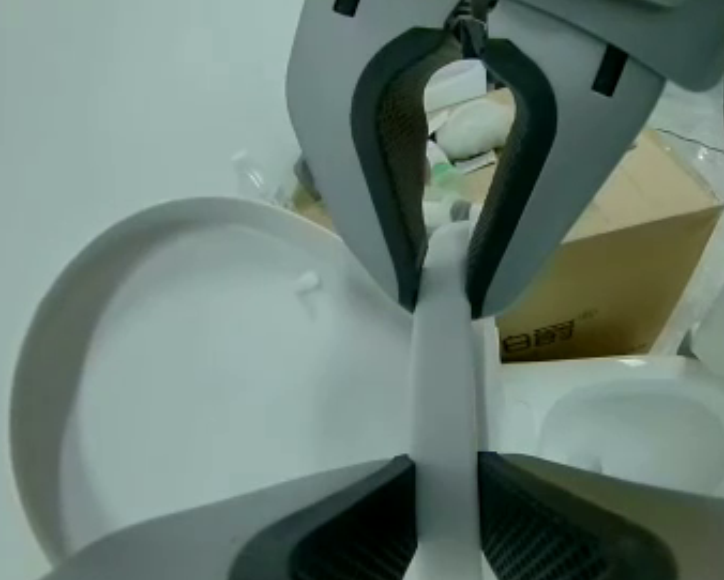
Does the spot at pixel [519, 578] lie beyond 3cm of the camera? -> yes
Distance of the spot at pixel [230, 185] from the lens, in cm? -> 56.5cm
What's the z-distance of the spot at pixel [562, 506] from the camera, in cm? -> 5.5cm
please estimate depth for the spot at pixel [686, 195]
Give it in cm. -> 31.7cm
